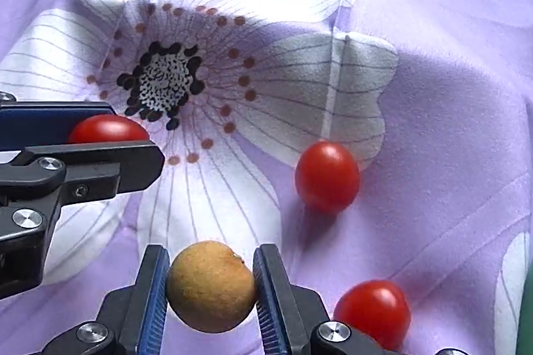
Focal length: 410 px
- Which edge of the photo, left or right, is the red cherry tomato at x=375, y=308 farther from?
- Left.
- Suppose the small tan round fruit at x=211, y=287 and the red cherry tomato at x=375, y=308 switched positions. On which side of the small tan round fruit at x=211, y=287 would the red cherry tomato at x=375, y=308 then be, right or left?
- Left.
